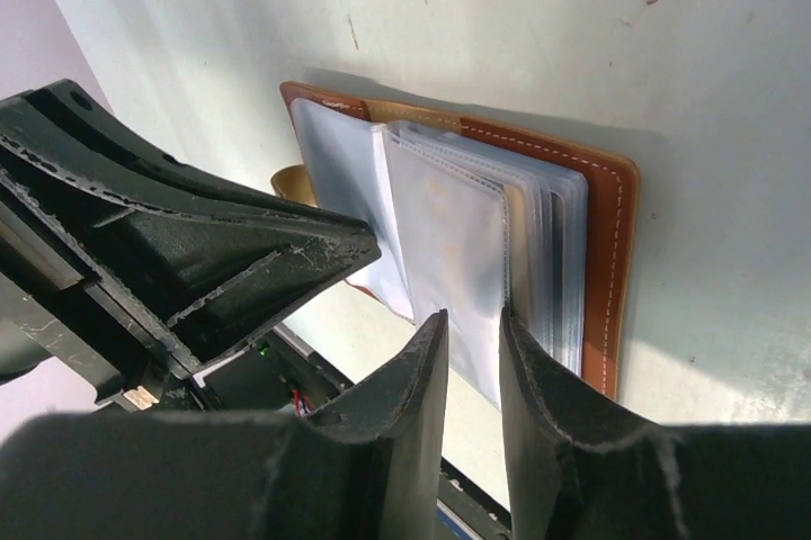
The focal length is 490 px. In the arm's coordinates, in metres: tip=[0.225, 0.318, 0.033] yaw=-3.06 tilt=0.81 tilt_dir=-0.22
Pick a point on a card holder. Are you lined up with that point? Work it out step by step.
Card holder: at (612, 173)
Where the gripper would land if lowered straight down: (489, 313)
Gap right in the picture ≈ 0.027 m
Gap up in the picture ≈ 0.055 m
Picture right, in the arm's axes = (cos(yaw), sin(yaw)) = (cos(-3.06), sin(-3.06)) = (-0.997, -0.082)
Picture up, in the arm's axes = (-sin(yaw), cos(yaw)) = (0.082, -0.997)
Move = gap right · picture right + gap up · picture up = 0.027 · (-0.997, -0.082) + 0.055 · (0.082, -0.997) = (-0.022, -0.057) m
New position = tip + move = (0.225, 0.318) + (-0.022, -0.057) = (0.203, 0.261) m
Length of the move = √((-0.022)² + (-0.057)²) = 0.061 m
Lined up (within 0.02 m)? 0.061 ≥ 0.02, so no
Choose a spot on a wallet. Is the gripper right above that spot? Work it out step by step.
Wallet: at (419, 140)
Where the gripper would land if lowered straight down: (489, 313)
Gap right in the picture ≈ -0.036 m
Gap up in the picture ≈ 0.045 m
Picture right, in the arm's axes = (cos(yaw), sin(yaw)) = (cos(-3.06), sin(-3.06)) = (-0.997, -0.082)
Picture up, in the arm's axes = (-sin(yaw), cos(yaw)) = (0.082, -0.997)
Move = gap right · picture right + gap up · picture up = -0.036 · (-0.997, -0.082) + 0.045 · (0.082, -0.997) = (0.040, -0.042) m
New position = tip + move = (0.225, 0.318) + (0.040, -0.042) = (0.265, 0.276) m
Length of the move = √(0.040² + (-0.042)²) = 0.058 m
Lined up (within 0.02 m)? 0.058 ≥ 0.02, so no
